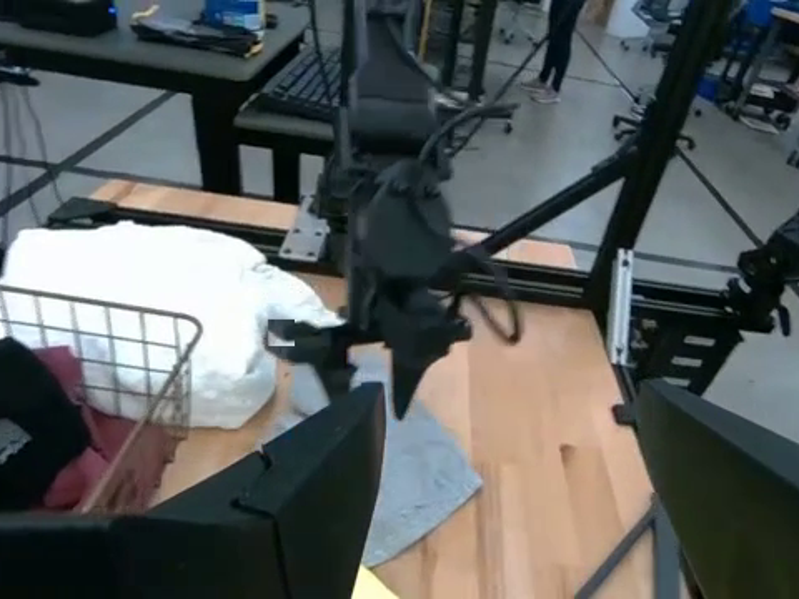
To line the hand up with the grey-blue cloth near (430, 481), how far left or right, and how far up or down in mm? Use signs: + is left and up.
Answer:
(+37, -267)
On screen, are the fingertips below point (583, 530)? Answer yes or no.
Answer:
No.
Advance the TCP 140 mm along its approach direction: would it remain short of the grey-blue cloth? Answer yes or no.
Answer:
Yes.
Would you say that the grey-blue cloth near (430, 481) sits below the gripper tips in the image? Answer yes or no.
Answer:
Yes.
